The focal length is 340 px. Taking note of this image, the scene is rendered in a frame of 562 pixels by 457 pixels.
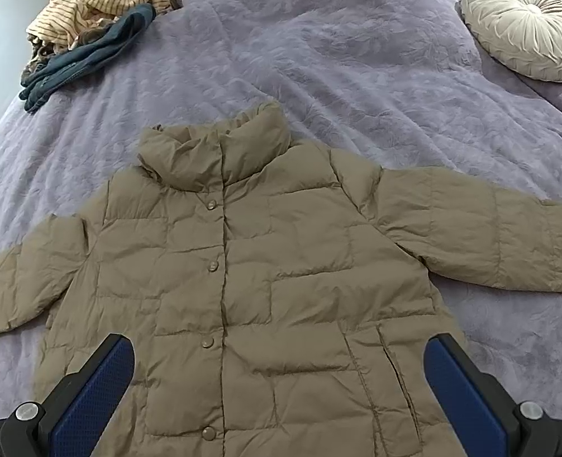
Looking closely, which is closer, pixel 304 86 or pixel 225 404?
pixel 225 404

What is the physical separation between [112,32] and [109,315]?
75.9cm

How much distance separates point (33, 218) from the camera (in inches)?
21.51

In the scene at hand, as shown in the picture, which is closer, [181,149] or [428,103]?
[181,149]

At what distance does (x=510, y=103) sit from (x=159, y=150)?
26.30 inches

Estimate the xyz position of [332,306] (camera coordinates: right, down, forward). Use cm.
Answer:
(5.7, 8.6, 37.1)

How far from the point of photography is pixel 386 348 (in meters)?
0.337

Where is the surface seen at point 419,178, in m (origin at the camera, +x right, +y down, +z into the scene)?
(0.189, -0.069, 0.442)

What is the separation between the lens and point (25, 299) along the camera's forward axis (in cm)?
42.6

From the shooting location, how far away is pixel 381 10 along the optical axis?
2.051ft

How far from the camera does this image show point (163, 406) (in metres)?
0.322

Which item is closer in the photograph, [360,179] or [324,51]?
[360,179]

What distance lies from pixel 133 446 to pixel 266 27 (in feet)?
2.806

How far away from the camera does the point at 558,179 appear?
43.8 centimetres

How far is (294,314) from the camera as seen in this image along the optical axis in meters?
0.375

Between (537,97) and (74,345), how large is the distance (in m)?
0.965

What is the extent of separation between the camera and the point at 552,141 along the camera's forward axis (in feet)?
1.574
